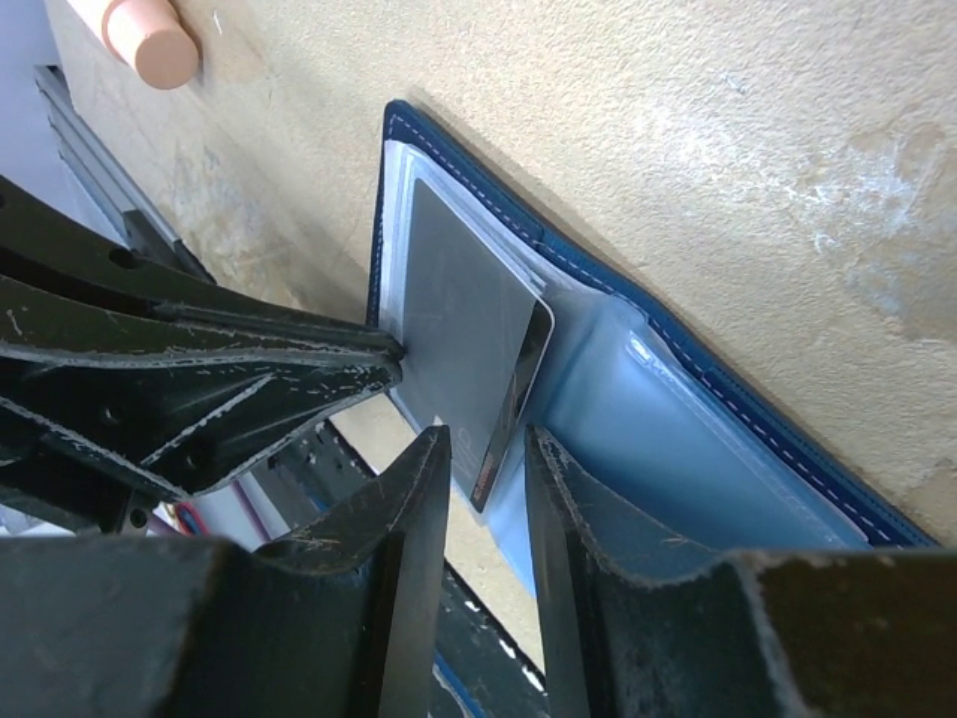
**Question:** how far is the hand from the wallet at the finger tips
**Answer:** 5.7 cm.

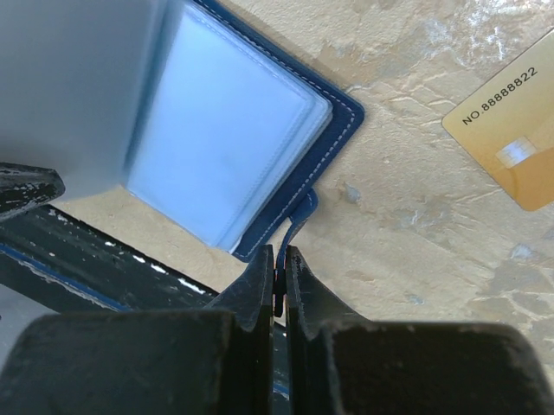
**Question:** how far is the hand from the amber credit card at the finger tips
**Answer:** 9.7 cm.

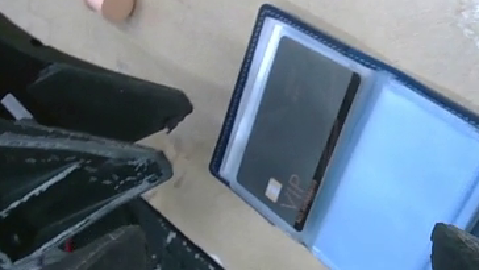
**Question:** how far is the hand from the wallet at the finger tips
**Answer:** 9.9 cm.

